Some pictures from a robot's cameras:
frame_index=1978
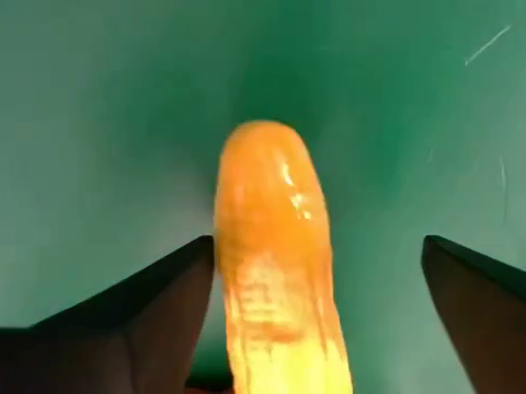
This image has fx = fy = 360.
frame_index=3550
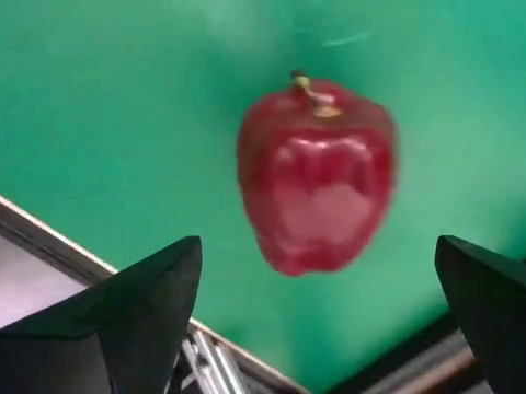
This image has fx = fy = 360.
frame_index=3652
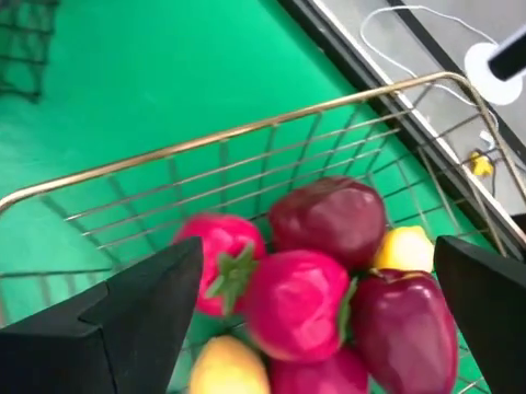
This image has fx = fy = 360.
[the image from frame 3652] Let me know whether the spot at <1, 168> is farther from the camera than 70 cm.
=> no
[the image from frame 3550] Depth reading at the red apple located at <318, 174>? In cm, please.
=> 13.1 cm
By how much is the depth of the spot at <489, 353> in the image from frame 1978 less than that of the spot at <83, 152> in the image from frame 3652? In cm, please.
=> 21.7 cm
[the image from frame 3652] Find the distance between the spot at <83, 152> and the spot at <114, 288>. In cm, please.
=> 24.8 cm
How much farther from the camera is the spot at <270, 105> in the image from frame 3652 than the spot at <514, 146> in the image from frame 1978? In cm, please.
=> 22.3 cm
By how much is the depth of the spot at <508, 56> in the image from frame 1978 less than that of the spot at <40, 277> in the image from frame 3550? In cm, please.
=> 14.8 cm
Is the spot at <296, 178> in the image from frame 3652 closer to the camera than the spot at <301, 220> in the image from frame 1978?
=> no
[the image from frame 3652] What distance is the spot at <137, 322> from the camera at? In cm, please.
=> 7.2 cm
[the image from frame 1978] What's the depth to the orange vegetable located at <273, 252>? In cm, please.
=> 9.5 cm
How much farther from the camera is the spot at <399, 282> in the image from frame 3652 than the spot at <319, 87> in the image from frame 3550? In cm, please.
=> 7.2 cm
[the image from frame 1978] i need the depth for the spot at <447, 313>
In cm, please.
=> 8.9 cm
